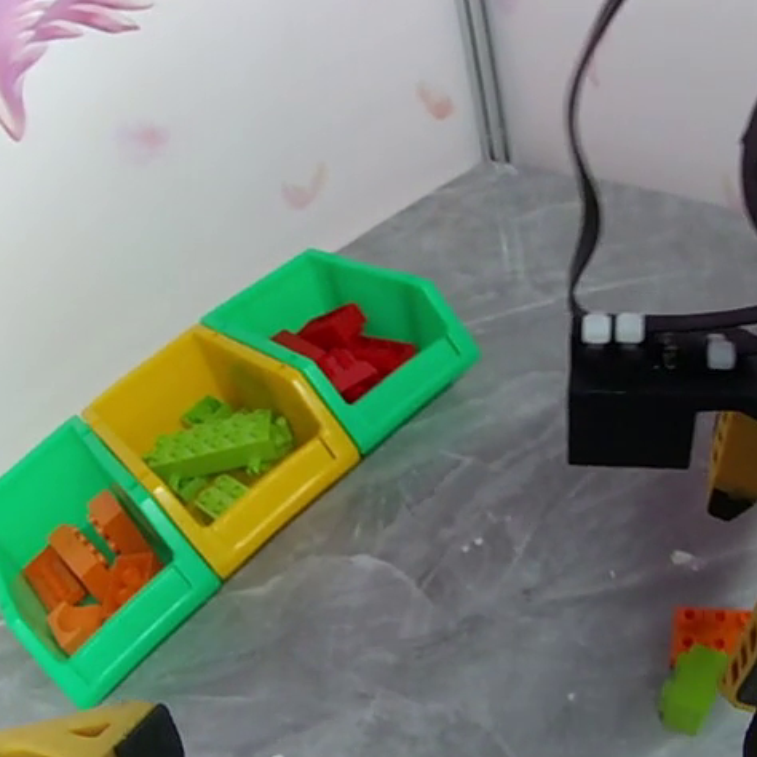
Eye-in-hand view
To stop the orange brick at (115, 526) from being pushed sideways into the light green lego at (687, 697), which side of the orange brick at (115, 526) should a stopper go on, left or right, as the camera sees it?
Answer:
right
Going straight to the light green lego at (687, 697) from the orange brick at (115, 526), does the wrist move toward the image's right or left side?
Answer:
right
